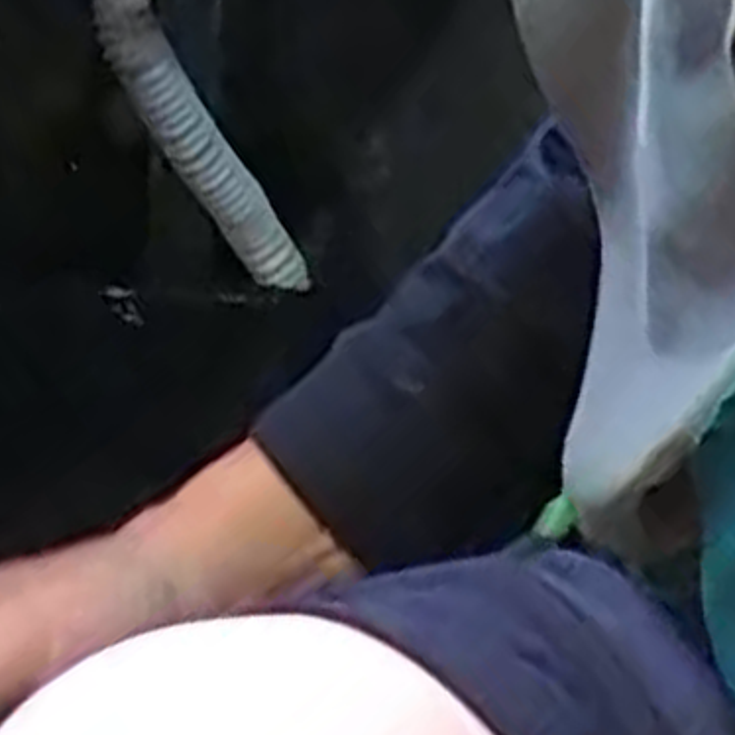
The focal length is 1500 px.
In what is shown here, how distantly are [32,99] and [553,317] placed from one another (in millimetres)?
754

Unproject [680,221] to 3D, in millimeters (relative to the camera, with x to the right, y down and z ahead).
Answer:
(57, -26, 275)

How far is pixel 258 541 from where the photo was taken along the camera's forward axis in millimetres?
430

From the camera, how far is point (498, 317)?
441 mm

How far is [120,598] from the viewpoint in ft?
1.339

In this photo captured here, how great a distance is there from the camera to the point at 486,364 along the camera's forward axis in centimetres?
44.6

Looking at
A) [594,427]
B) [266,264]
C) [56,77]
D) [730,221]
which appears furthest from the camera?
[56,77]

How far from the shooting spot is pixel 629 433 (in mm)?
292

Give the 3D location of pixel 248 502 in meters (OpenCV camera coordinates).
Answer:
(-0.034, 0.039, 0.430)

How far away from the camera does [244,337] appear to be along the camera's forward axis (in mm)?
1023

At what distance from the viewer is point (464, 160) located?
3.540ft

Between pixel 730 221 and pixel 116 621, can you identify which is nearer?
pixel 730 221

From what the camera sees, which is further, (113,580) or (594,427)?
(113,580)

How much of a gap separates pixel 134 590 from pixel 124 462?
0.591 meters

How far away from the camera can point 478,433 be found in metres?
0.452

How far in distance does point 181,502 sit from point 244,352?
604mm

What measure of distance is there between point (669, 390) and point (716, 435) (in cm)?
2.5

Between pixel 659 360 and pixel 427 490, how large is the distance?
164 millimetres

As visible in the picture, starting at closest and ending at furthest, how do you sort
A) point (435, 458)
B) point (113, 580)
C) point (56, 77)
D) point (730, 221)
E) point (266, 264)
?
point (730, 221)
point (113, 580)
point (435, 458)
point (266, 264)
point (56, 77)

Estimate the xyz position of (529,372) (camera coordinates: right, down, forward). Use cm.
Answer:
(4.9, 0.2, 45.0)

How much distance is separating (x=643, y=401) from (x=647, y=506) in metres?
0.021

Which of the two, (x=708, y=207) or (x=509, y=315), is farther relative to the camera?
(x=509, y=315)

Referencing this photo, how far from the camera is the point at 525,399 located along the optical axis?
0.453 m
